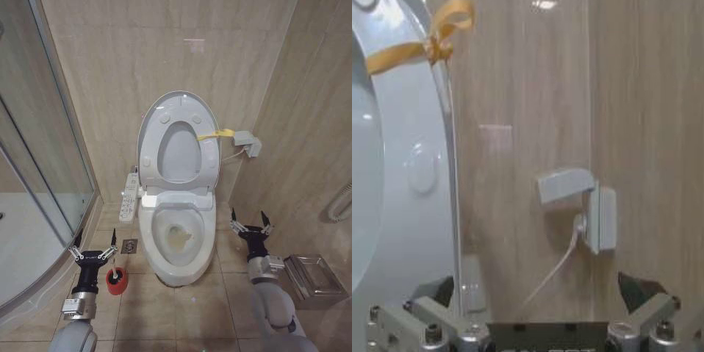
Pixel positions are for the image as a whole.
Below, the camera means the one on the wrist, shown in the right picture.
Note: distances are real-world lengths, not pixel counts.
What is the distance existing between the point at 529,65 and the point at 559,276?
367mm

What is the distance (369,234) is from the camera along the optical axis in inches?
18.01

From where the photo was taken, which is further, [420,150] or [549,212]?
[549,212]

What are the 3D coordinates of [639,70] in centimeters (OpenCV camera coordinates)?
(21.0, -14.9, 64.7)

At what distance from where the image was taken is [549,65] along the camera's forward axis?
0.79 meters

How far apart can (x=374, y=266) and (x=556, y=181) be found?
1.245ft

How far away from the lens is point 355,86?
0.48m

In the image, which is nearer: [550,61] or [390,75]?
[390,75]

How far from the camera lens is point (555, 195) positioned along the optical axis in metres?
0.68

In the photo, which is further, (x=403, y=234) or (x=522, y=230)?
(x=522, y=230)

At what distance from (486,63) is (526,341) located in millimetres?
686

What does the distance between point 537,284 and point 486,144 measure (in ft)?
0.86

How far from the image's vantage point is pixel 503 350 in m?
0.13

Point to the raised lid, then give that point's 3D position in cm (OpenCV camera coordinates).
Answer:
[420,89], at (-13.4, -8.1, 42.8)

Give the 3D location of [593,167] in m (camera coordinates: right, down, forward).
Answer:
(0.149, -0.015, 0.794)

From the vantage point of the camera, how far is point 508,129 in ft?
2.53

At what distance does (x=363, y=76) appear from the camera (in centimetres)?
48.3

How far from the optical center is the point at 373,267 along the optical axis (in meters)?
0.38
